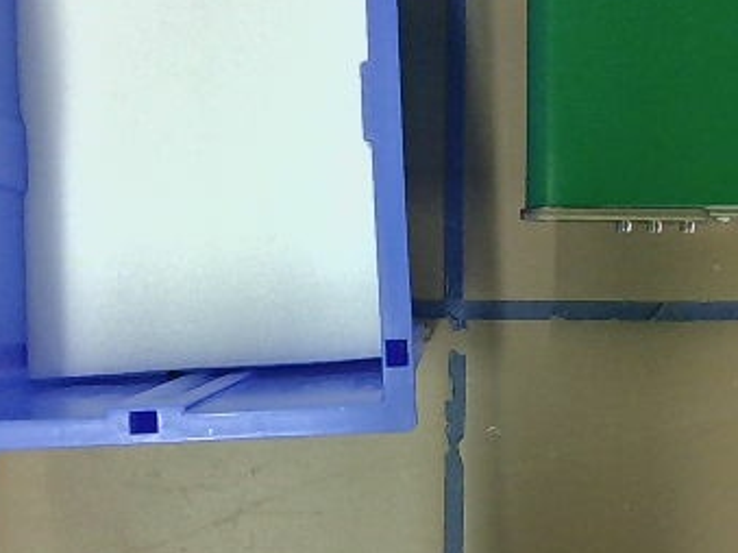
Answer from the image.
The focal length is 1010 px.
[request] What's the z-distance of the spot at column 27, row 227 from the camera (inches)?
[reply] 19.1 in
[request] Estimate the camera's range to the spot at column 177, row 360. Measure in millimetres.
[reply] 478 mm
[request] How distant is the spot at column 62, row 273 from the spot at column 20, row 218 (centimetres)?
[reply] 3.1 cm
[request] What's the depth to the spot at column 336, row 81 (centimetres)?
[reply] 47.4 cm
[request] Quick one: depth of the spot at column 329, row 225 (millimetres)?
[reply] 473 mm
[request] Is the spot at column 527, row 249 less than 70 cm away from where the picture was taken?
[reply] Yep
